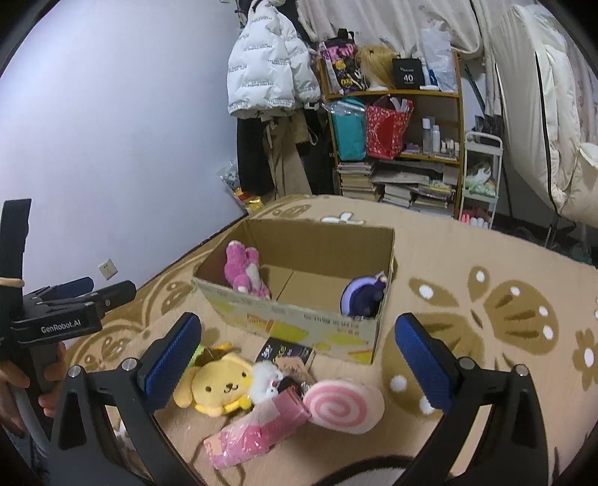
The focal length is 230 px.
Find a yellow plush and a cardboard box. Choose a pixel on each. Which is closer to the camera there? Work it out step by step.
Yellow plush: pixel (216, 388), depth ≈ 21.0 cm
Cardboard box: pixel (310, 260), depth ≈ 38.4 cm
Depths: 21.0 < 38.4
Closer to the camera: yellow plush
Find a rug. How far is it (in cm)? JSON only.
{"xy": [489, 307], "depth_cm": 26.1}
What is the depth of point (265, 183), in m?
1.262
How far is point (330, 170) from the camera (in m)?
1.291
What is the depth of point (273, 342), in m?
0.290
